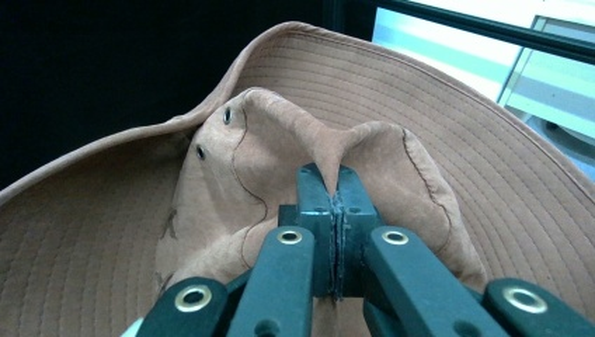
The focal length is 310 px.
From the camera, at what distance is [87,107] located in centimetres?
95.1

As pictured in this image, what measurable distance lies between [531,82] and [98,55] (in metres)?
1.540

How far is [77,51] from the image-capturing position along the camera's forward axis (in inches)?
32.99

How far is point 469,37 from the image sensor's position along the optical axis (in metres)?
1.193

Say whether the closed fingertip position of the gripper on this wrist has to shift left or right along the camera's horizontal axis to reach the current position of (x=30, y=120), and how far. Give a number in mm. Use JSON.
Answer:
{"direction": "left", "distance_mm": 771}

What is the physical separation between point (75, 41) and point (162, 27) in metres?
0.240

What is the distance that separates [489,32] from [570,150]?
1026 millimetres

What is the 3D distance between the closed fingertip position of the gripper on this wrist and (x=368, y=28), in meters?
1.368

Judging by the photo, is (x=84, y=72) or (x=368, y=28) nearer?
(x=84, y=72)

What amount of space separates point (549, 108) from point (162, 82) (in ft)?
4.961

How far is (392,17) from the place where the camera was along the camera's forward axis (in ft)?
4.227

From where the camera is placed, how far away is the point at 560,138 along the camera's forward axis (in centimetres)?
165.4

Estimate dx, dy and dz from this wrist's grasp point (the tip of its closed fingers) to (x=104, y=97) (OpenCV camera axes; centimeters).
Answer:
(-62.1, -23.7, 85.3)

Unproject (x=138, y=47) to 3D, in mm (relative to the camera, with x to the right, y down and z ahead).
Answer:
(-489, -378, 935)

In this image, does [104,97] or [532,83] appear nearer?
[104,97]

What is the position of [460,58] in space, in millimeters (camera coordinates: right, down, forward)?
(693, -467, 1273)

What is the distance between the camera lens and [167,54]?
100.5cm

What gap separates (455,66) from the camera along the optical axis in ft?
4.303

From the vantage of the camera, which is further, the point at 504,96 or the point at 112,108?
the point at 504,96

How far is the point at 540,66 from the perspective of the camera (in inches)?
44.97

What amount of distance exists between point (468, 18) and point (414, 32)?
10.19 inches

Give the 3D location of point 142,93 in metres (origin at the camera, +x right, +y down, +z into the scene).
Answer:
(-0.526, -0.260, 1.036)

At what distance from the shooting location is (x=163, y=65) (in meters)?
1.021

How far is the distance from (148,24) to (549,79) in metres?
1.442
